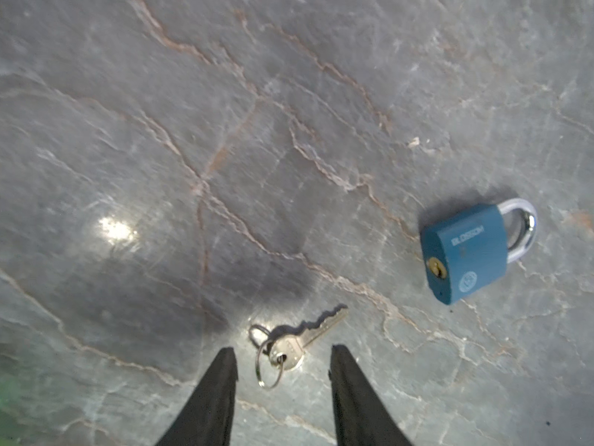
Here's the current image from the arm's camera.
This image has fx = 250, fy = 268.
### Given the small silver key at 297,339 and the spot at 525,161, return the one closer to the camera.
small silver key at 297,339

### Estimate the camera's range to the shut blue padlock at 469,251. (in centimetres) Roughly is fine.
12

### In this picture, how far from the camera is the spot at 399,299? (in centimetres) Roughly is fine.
13

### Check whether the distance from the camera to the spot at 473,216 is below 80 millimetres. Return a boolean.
False

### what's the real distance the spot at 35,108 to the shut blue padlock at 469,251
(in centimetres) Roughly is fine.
18

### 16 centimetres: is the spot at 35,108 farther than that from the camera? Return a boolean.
False

